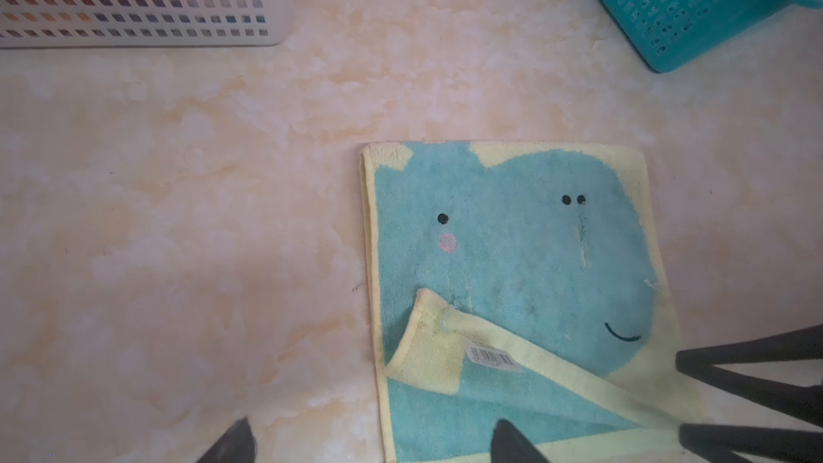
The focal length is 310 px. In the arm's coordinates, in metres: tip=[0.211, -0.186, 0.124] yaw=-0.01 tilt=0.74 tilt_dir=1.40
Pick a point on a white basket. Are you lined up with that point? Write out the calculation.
White basket: pixel (167, 16)
Going straight down, the gripper lands at: (340, 390)
Offset right in the picture ≈ -0.127 m
Offset up in the picture ≈ 0.235 m
Picture right, in the arm's axes = (cos(yaw), sin(yaw)) = (cos(-0.01), sin(-0.01)) = (1.000, -0.010)
Picture up, in the arm's axes = (-sin(yaw), cos(yaw)) = (0.010, 1.000)
Move = offset right · picture right + offset up · picture up = -0.127 · (1.000, -0.010) + 0.235 · (0.010, 1.000) = (-0.125, 0.236) m
Goal = tip + move = (0.211, -0.186) + (-0.125, 0.236) = (0.086, 0.050) m
Length of the move = √((-0.125)² + 0.236²) = 0.267 m
Lined up (within 0.02 m)? 0.267 ≥ 0.02, so no
